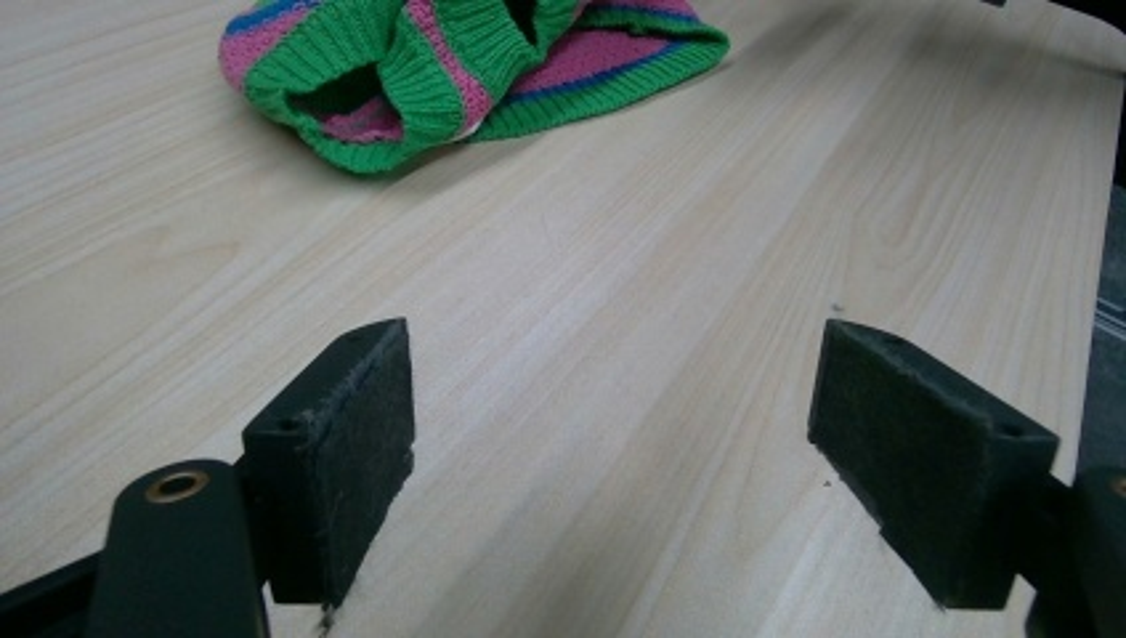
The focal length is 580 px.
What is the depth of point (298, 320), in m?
0.164
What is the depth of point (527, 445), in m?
0.150
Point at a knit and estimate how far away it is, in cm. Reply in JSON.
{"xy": [391, 78], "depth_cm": 19.5}
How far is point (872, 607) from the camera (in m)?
0.136
